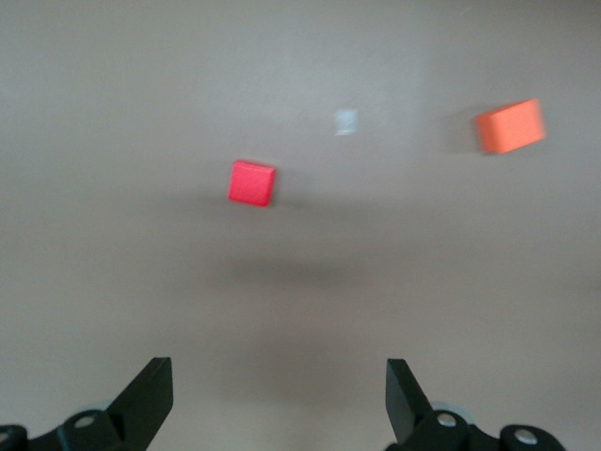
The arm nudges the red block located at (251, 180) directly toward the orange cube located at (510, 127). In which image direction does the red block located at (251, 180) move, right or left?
right
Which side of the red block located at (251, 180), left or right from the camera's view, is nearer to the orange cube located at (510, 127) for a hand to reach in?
right
